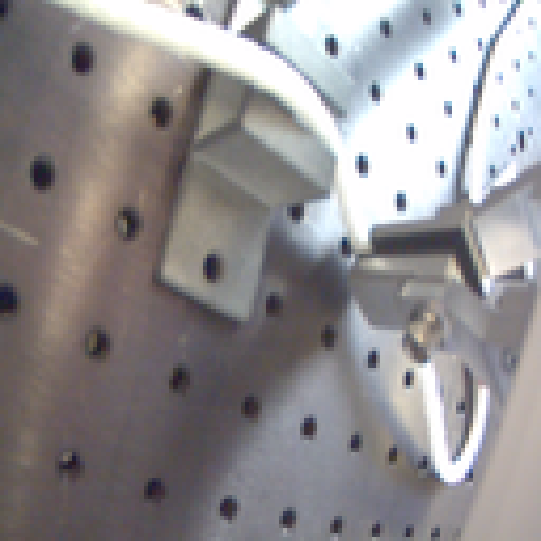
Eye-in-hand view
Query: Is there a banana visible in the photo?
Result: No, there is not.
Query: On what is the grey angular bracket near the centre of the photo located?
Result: On the perforated metal surface.
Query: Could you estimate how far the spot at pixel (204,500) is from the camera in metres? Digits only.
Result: 0.122
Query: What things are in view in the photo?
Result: Grey metal fixtures, a perforated metal surface, a white cable-like strand, a white U-shaped loop and a thin dark line are in view.
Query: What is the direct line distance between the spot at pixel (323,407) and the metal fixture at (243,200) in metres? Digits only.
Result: 0.061
